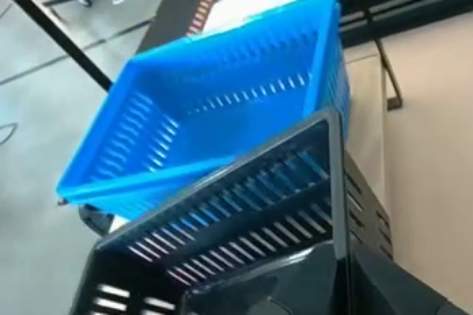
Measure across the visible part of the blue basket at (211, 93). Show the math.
Physical span ~ 16.5 cm
Edge pixels: (70, 163), (341, 53)
Apparent span = sqrt((341 - 70)**2 + (163 - 53)**2) = 292 px
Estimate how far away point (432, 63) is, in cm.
32.6
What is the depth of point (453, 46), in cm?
32.6
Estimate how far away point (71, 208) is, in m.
2.049
